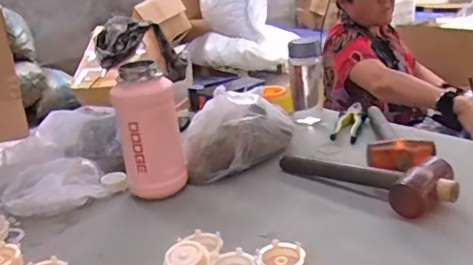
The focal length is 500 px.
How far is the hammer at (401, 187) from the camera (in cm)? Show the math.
Edge pixels: (282, 169), (453, 170)
Real size parallel to the image plane ≈ 26.2 cm
Apparent size = √((453 - 282)² + (170 - 169)²) = 171 px
Distance = focal length · real size / apparent size = 500 · 26.2 / 171 = 76.6 cm
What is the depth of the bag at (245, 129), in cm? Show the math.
Edge pixels: (181, 135), (293, 135)
Real size parallel to the image plane ≈ 19.7 cm
Apparent size = 293 - 181 = 112 px
Distance = focal length · real size / apparent size = 500 · 19.7 / 112 = 87.9 cm
